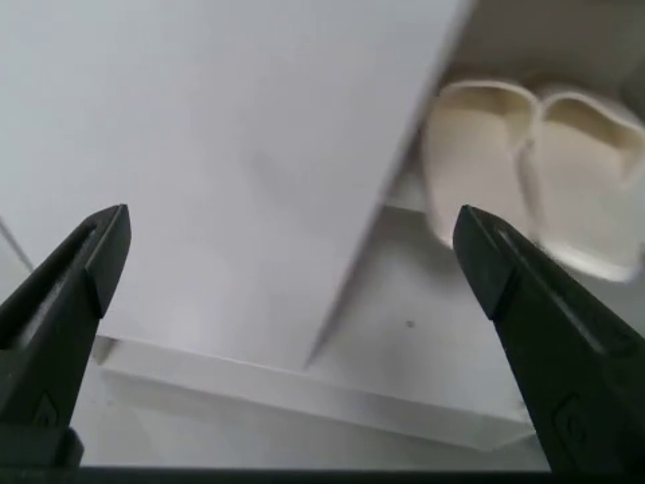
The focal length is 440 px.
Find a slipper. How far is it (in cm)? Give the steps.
Pixel: (484, 109)
Edges: (422, 160), (516, 166)
Apparent size = sqrt((516 - 422)^2 + (166 - 160)^2) = 94 px
Actual size: about 7.9 cm
Depth = focal length * actual size / apparent size = 440 * 7.9 / 94 = 37.0 cm
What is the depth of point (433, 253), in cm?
61.0
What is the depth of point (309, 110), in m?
0.193
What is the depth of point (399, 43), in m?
0.167
